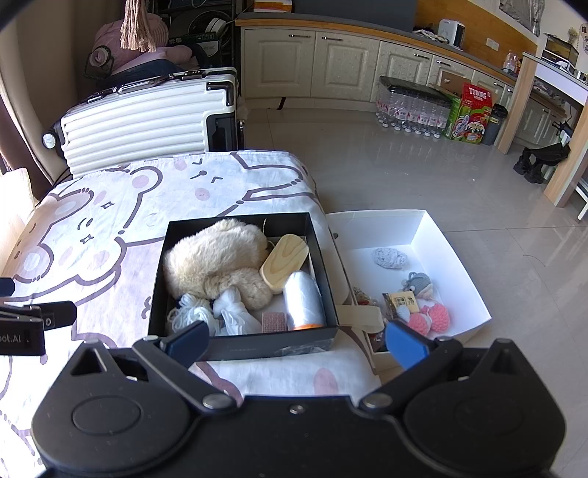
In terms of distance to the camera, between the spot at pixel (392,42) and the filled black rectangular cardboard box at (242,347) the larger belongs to the spot at pixel (392,42).
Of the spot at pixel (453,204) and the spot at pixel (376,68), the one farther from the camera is the spot at pixel (376,68).
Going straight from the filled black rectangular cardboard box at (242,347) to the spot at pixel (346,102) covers 1484 millimeters.
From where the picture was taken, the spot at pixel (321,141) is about 1096 millimeters away.
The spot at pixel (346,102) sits 1360 millimeters from the camera.
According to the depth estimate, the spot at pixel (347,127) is 1232 millimeters from the camera.
